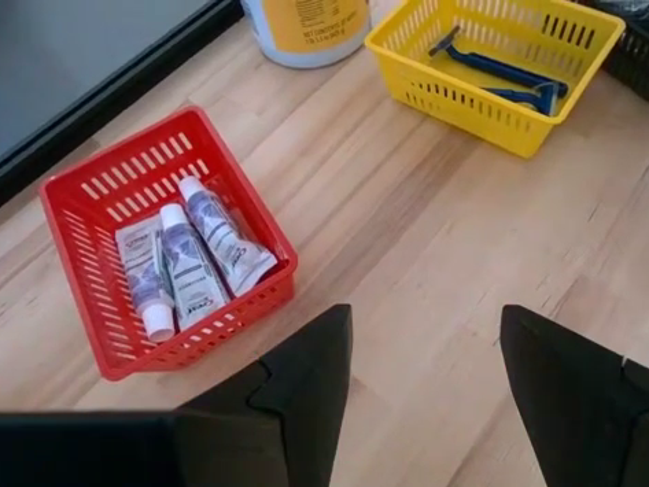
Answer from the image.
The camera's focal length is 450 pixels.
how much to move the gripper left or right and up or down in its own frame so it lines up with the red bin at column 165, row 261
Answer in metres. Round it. It's 0.16 m left and 0.05 m down in the gripper's frame.
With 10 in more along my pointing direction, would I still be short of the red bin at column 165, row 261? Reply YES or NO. NO.
